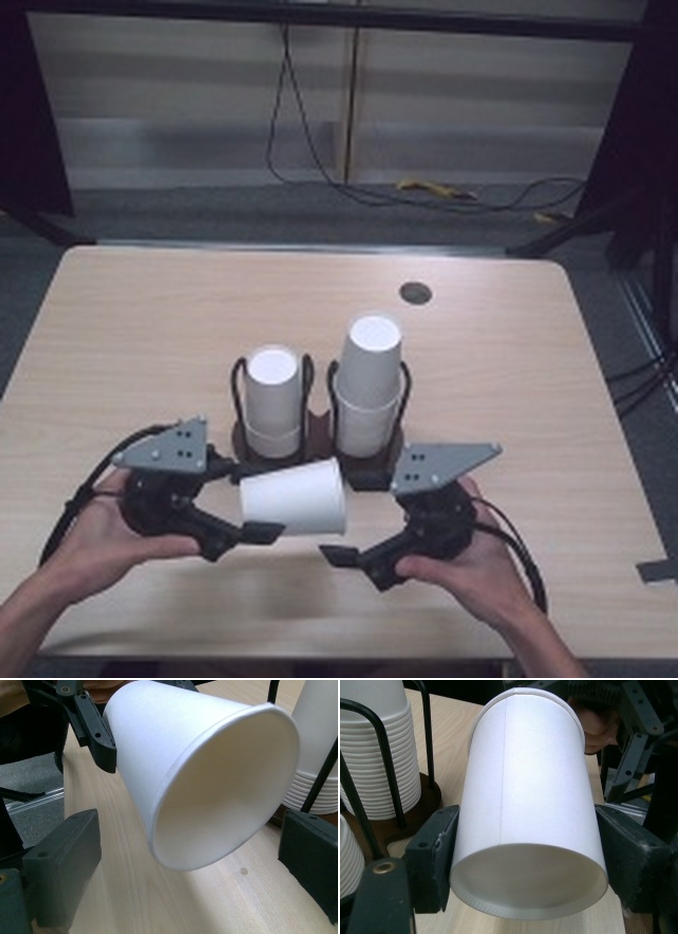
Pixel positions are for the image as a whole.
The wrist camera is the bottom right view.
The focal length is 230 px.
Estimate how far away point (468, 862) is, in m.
0.066
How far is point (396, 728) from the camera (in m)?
0.179
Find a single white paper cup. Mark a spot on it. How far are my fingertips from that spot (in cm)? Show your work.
Where the fingertips would meet: at (523, 822), depth ≈ 11.4 cm
Single white paper cup: at (528, 802), depth ≈ 6.7 cm
Ahead = object depth - fingertip depth = 6.7 - 11.4 = -4.7 cm
Right of the fingertips ≈ -0.2 cm
Down from the fingertips ≈ -0.9 cm
Distance = sqrt(ahead^2 + right^2 + down^2) = sqrt((-4.7)^2 + (-0.2)^2 + (-0.9)^2) = 4.8 cm
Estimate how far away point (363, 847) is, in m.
0.199
